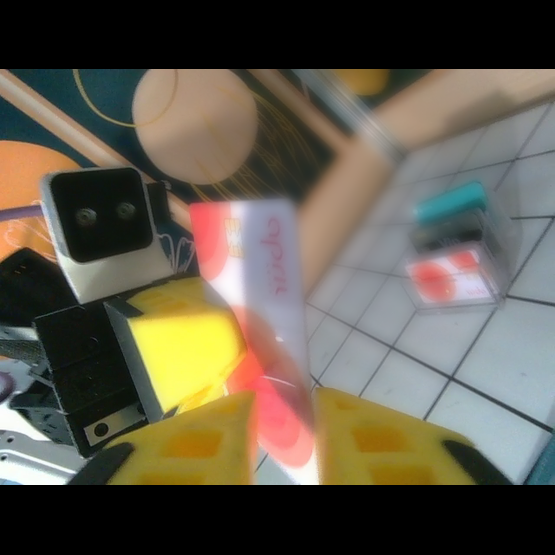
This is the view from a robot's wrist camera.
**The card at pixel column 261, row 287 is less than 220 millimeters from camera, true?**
Yes

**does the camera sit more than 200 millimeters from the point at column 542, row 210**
Yes

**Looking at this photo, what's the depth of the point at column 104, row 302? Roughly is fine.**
148 millimeters, roughly.

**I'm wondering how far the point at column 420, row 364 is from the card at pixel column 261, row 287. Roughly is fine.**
approx 343 millimeters

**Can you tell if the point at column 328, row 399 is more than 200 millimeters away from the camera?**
No

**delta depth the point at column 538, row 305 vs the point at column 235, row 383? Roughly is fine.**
I'd say 189 millimeters.

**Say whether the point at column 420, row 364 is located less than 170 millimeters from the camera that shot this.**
No

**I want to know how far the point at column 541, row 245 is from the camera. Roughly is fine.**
The depth is 344 millimeters.

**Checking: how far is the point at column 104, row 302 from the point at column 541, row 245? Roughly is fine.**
Approximately 398 millimeters.

